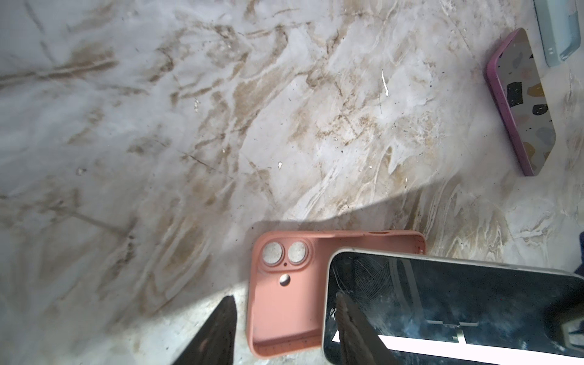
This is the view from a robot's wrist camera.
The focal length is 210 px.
Q1. The purple-cased phone at pixel 521,104 doesn't move. Which way, right or left, does the case at pixel 284,315 need to travel in the image to reach it?
A1. right

Q2. For the purple-cased phone at pixel 521,104 to reach the case at pixel 284,315, which depth direction relative to the camera is needed: farther or closer?
A2. closer

Q3. The purple-cased phone at pixel 521,104 won't move. To reach it, does the case at pixel 284,315 go up or down in the image?
A3. up

